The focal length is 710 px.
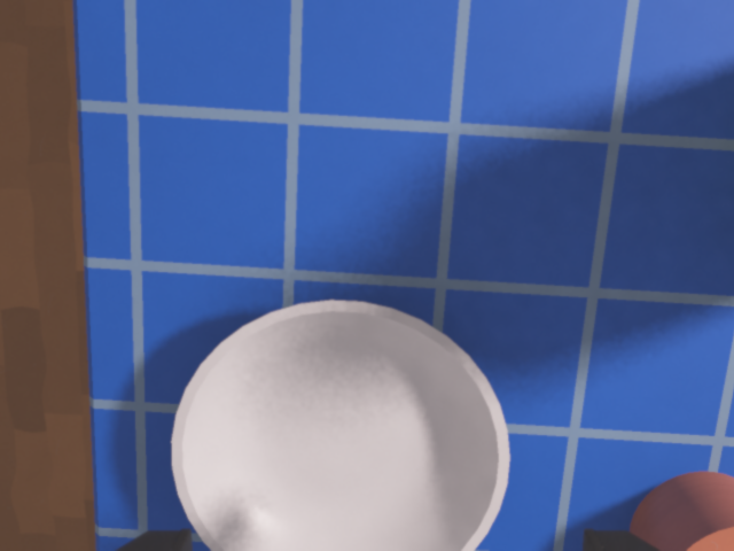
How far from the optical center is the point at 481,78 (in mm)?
194

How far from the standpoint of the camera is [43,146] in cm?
105.8

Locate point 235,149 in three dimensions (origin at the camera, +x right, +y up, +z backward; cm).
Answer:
(-3.7, 3.5, -20.0)

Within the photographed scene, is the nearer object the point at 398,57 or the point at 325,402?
the point at 398,57

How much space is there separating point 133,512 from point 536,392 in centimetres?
13.3

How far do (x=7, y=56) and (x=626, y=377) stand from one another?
1064 mm

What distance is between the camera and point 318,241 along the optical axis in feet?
0.675

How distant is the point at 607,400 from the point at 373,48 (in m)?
0.124

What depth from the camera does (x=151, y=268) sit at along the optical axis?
0.209m

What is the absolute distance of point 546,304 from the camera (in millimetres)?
209

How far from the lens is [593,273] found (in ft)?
0.676

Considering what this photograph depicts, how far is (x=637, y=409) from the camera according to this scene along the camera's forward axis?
8.50 inches

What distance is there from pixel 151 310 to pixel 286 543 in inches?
3.21

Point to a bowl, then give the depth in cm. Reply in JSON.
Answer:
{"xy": [340, 436], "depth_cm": 21.6}

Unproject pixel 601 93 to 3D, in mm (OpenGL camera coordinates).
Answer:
(64, 50, -194)

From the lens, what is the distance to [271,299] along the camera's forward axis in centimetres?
21.0
